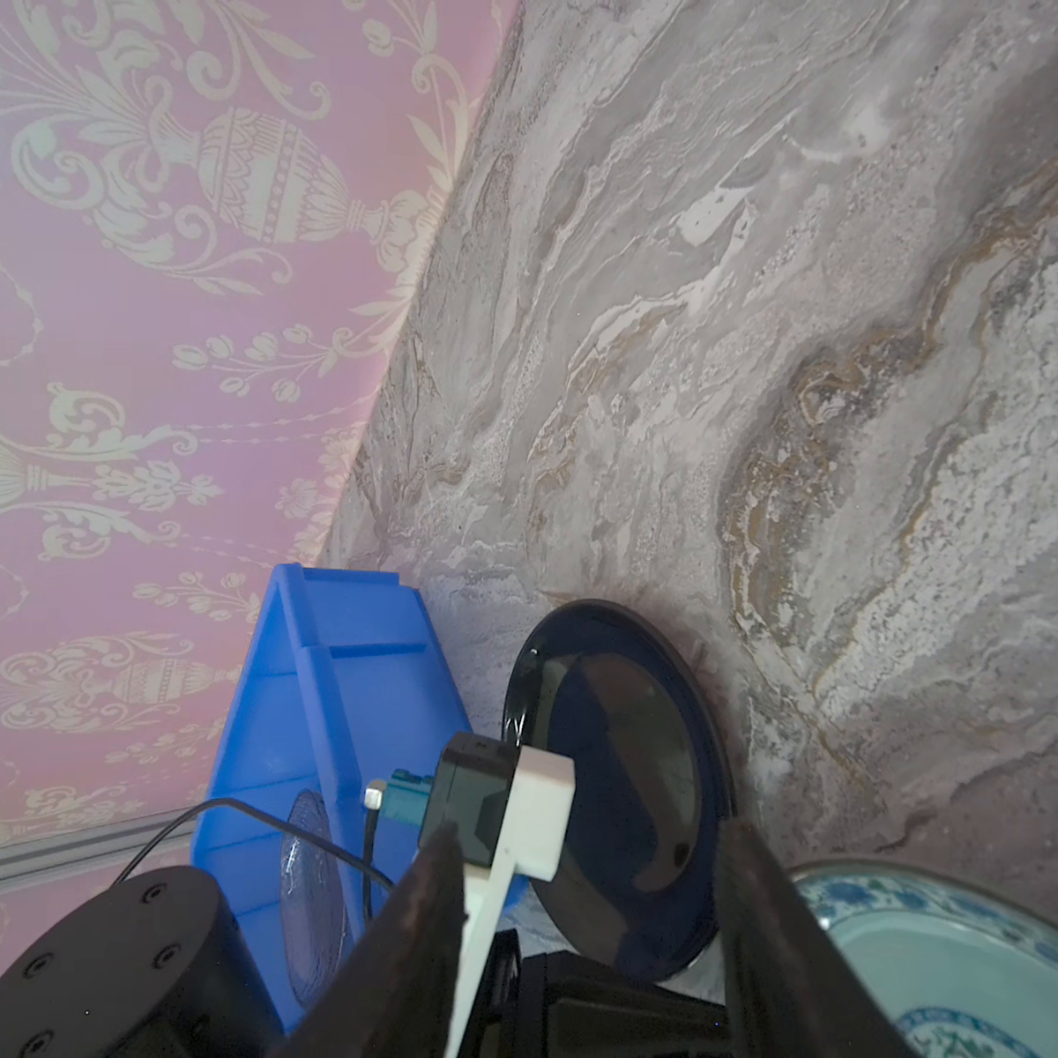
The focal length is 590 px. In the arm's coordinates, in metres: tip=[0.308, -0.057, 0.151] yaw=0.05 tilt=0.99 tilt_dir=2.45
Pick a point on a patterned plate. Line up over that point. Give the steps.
Patterned plate: pixel (985, 982)
Spot straight below the gripper: (923, 737)
Offset right in the picture ≈ 0.017 m
Offset up in the picture ≈ -0.053 m
Picture right, in the arm's axes = (cos(yaw), sin(yaw)) = (cos(0.05), sin(0.05)) = (0.999, 0.050)
Picture up, in the arm's axes = (-sin(yaw), cos(yaw)) = (-0.050, 0.999)
Move = offset right × picture right + offset up × picture up = 0.017 × (0.999, 0.050) + (-0.053) × (-0.050, 0.999) = (0.020, -0.052) m
Target = tip + move = (0.308, -0.057) + (0.020, -0.052) = (0.328, -0.109) m
Length of the move = √(0.020² + (-0.052)²) = 0.056 m
Lined up before the move (within 0.02 m)? 0.056 ≥ 0.02, so no
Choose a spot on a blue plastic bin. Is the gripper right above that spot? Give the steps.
Blue plastic bin: pixel (345, 711)
Spot straight below the gripper: (923, 737)
Offset right in the picture ≈ -0.271 m
Offset up in the picture ≈ -0.017 m (measured parallel to the ground, though from here the point appears above the landing spot)
Picture right, in the arm's axes = (cos(yaw), sin(yaw)) = (cos(0.05), sin(0.05)) = (0.999, 0.050)
Picture up, in the arm's axes = (-sin(yaw), cos(yaw)) = (-0.050, 0.999)
Move = offset right × picture right + offset up × picture up = -0.271 × (0.999, 0.050) + (-0.017) × (-0.050, 0.999) = (-0.270, -0.031) m
Target = tip + move = (0.308, -0.057) + (-0.270, -0.031) = (0.038, -0.088) m
Length of the move = √((-0.270)² + (-0.031)²) = 0.272 m
Lined up (within 0.02 m)? 0.272 ≥ 0.02, so no
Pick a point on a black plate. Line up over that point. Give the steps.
Black plate: pixel (603, 696)
Spot straight below the gripper: (923, 737)
Offset right in the picture ≈ -0.138 m
Offset up in the picture ≈ -0.001 m
Picture right, in the arm's axes = (cos(yaw), sin(yaw)) = (cos(0.05), sin(0.05)) = (0.999, 0.050)
Picture up, in the arm's axes = (-sin(yaw), cos(yaw)) = (-0.050, 0.999)
Move = offset right × picture right + offset up × picture up = -0.138 × (0.999, 0.050) + (-0.001) × (-0.050, 0.999) = (-0.138, -0.008) m
Target = tip + move = (0.308, -0.057) + (-0.138, -0.008) = (0.170, -0.065) m
Length of the move = √((-0.138)² + (-0.008)²) = 0.138 m
Lined up before the move (within 0.02 m)? 0.138 ≥ 0.02, so no
